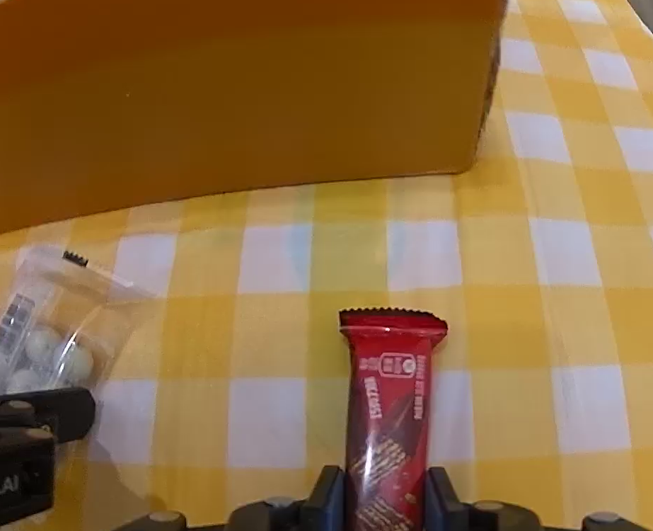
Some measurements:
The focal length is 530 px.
Operator: What's the distance between the red bar at [388, 418] and the point at [49, 190]? Tell me briefly.
Robot: It's about 172 mm.
Operator: Depth reading at the red bar at [388, 418]? Tell me briefly.
Robot: Depth: 137 mm.
Operator: From where this photo was taken, how far away is the point at [383, 507]? Tell me briefly.
Robot: About 124 mm.
Operator: Can you tell how far the point at [49, 190] is from the camera? Tell me briefly.
Robot: That's 207 mm.
Operator: What's the z-distance of the point at [608, 229] from the camera? Tell me briefly.
Robot: The depth is 197 mm.
